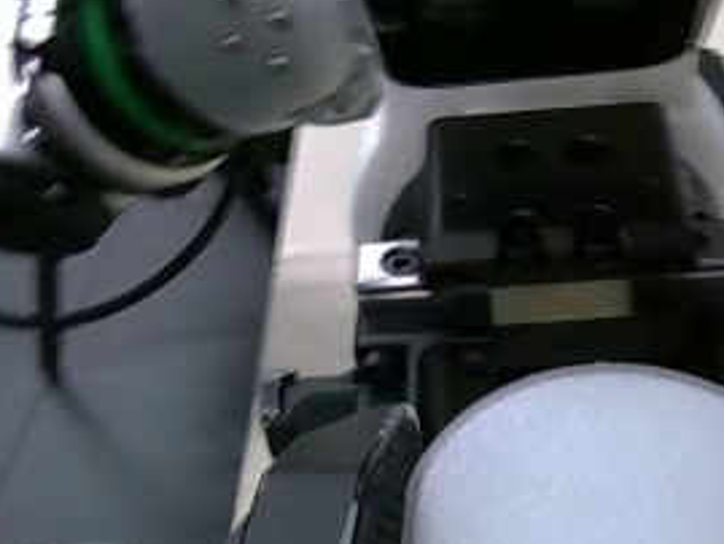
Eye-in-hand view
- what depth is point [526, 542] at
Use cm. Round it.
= 8
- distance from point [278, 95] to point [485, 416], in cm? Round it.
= 17
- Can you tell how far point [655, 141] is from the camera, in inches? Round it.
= 6
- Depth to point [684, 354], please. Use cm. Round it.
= 14
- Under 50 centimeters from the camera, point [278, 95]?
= Yes.
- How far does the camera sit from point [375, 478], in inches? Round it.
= 3
